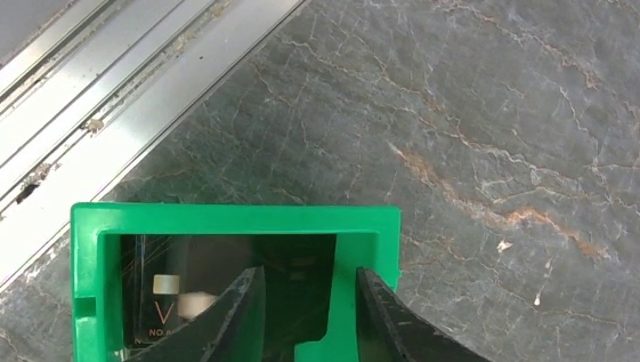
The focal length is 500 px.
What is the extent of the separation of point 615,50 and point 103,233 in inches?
12.66

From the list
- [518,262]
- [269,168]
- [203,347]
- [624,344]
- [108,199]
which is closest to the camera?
[203,347]

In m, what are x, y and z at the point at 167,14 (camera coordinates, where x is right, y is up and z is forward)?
(-0.075, 0.081, 0.247)

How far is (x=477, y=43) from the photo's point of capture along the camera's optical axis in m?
0.29

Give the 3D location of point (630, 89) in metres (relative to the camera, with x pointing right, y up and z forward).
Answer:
(0.203, 0.059, 0.328)

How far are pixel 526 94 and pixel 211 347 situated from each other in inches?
10.77

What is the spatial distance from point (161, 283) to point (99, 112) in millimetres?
92

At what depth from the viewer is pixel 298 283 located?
0.23 m

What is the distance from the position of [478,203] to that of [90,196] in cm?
21.5

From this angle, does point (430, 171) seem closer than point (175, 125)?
No

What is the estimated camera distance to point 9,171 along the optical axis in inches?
9.15

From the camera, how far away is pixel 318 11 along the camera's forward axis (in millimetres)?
261

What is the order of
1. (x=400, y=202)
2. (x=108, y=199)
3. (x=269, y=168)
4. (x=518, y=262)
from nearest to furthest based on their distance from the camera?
(x=108, y=199)
(x=269, y=168)
(x=400, y=202)
(x=518, y=262)

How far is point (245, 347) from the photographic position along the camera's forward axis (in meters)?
0.10

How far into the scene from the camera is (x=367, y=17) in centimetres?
26.9

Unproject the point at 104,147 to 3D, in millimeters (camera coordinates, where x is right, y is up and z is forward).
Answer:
(-105, 16, 241)

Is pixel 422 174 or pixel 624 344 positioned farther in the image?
pixel 624 344

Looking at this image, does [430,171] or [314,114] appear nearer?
[314,114]

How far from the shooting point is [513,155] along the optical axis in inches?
11.94

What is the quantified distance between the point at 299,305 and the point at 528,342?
0.582 feet

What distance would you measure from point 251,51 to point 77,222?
131 millimetres

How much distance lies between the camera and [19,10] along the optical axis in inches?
9.25

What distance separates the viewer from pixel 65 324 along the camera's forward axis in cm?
23.0
